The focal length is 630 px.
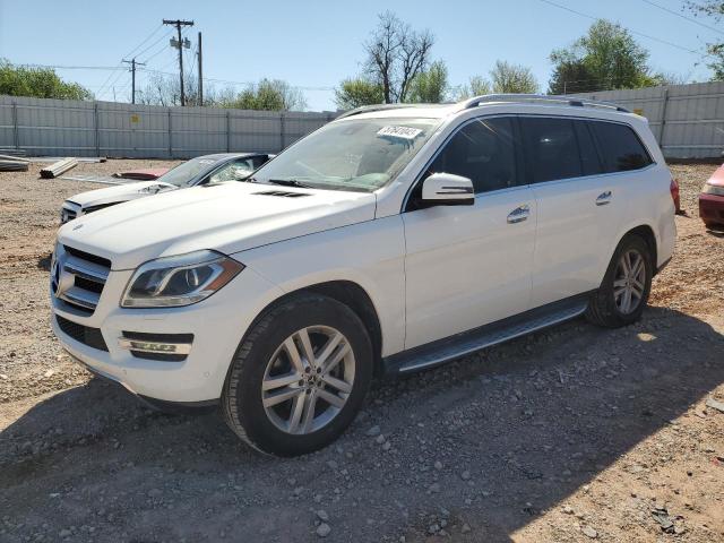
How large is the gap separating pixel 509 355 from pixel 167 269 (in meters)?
2.90

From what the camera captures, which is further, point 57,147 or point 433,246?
point 57,147

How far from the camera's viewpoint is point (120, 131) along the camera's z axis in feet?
106

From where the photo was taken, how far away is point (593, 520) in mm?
2881

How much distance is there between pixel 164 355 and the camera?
9.57 feet

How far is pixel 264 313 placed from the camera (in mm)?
3057

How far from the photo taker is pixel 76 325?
10.7 ft

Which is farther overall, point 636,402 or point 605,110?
point 605,110

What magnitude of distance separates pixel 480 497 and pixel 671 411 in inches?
66.2

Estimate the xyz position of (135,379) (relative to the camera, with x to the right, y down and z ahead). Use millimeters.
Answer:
(-1076, 513, 2967)

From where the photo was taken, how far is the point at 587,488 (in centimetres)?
313

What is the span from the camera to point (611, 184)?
4984 millimetres

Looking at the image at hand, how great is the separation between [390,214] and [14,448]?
244 centimetres

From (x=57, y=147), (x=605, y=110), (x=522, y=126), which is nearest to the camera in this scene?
(x=522, y=126)

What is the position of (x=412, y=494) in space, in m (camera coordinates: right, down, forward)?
(0.25, 1.09, 3.05)

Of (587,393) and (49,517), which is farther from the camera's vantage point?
(587,393)

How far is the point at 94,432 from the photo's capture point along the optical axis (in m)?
3.61

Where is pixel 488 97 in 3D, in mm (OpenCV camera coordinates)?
(875, -1205, 4340)

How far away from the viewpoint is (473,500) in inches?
119

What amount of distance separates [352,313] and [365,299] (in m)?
0.16

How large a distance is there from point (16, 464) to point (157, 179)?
21.0 feet

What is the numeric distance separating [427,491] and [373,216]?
146cm

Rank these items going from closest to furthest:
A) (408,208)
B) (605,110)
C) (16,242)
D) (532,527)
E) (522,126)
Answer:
(532,527) → (408,208) → (522,126) → (605,110) → (16,242)
